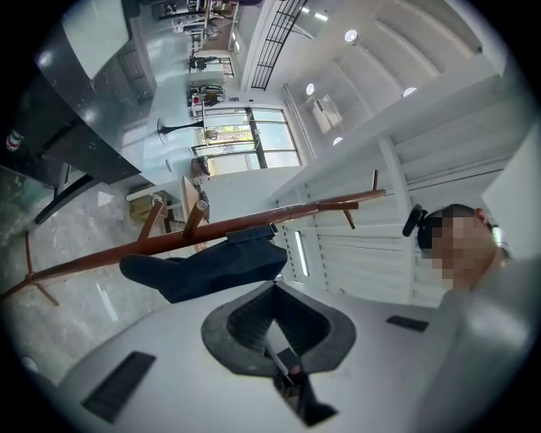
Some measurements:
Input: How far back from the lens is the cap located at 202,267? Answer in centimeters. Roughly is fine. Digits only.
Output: 18
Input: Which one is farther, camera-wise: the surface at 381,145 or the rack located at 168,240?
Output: surface at 381,145
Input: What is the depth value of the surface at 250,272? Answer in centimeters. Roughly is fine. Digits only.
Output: 20
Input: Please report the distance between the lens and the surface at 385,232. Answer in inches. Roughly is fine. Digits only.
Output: 56
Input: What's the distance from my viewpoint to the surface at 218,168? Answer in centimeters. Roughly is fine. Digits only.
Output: 434
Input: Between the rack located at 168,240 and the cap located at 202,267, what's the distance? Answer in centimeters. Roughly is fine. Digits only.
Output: 9
